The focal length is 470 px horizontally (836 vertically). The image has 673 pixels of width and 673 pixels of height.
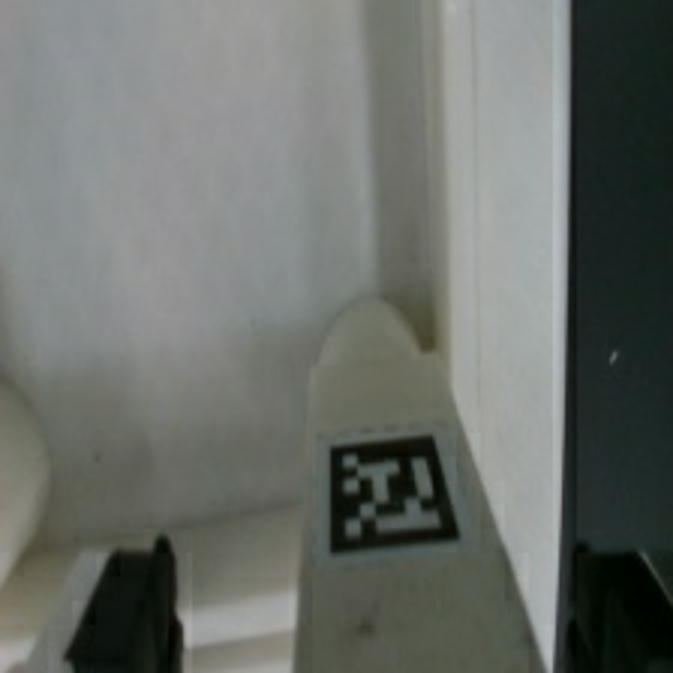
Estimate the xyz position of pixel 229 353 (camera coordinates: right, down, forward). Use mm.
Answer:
(-35, 4, 147)

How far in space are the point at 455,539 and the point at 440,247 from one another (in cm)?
5.8

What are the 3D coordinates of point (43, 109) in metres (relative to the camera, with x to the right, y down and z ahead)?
(-0.083, -0.035, 0.132)

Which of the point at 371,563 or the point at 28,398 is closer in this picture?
the point at 371,563

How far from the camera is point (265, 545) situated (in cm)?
14.9

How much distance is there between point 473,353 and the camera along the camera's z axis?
0.391ft

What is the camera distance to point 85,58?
0.130 metres

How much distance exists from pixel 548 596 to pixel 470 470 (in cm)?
6.1

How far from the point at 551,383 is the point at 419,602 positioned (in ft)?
0.216

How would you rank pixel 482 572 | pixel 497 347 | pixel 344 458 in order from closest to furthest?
pixel 482 572
pixel 344 458
pixel 497 347

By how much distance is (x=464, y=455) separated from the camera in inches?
3.63

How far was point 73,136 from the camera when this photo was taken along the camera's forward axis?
0.134 metres

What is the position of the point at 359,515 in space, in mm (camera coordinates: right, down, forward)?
(3, 19, 86)

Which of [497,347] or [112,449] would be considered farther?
[112,449]

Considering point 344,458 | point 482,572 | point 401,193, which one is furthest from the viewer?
point 401,193

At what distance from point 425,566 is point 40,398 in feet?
0.424

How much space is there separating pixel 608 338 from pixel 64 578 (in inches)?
7.01

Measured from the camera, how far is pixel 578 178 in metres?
0.142

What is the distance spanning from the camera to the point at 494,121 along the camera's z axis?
4.28 inches

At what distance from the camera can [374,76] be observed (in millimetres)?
133

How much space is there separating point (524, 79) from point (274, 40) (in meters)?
0.065

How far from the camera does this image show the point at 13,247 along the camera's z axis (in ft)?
0.456

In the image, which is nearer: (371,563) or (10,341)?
(371,563)
